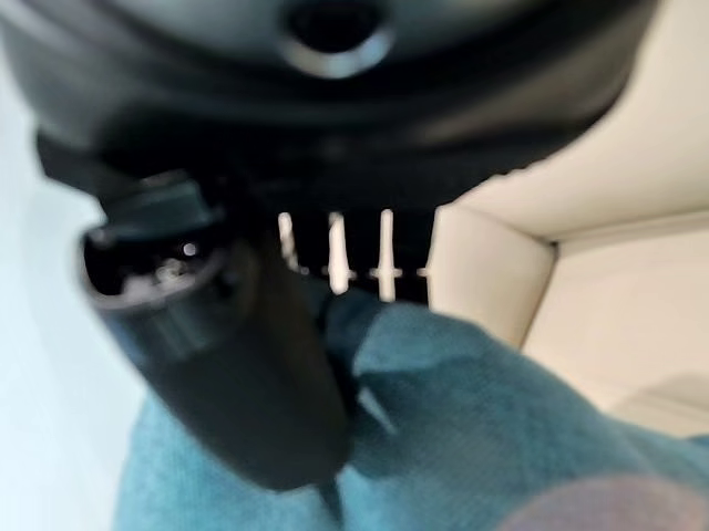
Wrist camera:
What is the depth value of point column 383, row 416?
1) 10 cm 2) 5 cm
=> 1) 10 cm
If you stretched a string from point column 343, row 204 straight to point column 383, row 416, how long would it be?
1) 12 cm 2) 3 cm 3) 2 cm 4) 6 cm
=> 4) 6 cm
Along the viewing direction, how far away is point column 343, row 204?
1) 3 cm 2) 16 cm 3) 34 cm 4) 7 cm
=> 4) 7 cm
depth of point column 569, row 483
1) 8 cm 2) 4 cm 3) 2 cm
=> 1) 8 cm
